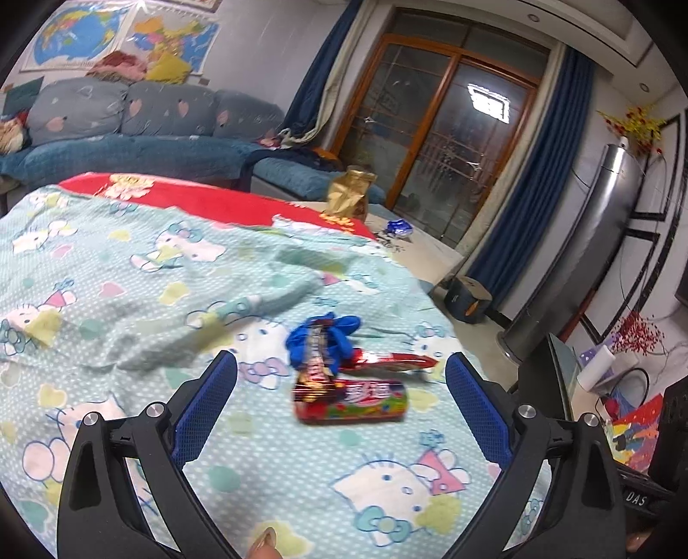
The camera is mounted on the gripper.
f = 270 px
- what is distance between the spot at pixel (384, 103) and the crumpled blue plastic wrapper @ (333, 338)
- The real-world distance between the spot at pixel (384, 103) and the crumpled blue plastic wrapper @ (333, 338) is approximately 272.4 centimeters.
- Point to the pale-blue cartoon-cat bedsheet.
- (128, 275)
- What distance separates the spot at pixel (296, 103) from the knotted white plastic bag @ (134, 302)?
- I can't tell, because I don't see any knotted white plastic bag.
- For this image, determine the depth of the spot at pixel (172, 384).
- Looking through the camera, the spot at pixel (172, 384) is about 15.1 centimeters away.
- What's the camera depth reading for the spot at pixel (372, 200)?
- Measured from the camera, the spot at pixel (372, 200) is 201.7 centimeters away.
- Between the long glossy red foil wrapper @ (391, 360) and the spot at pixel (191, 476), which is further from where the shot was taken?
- Of the spot at pixel (191, 476) and the long glossy red foil wrapper @ (391, 360), the more distant from the viewpoint is the long glossy red foil wrapper @ (391, 360).
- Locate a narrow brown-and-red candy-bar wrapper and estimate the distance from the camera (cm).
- (316, 366), 18.5 centimeters
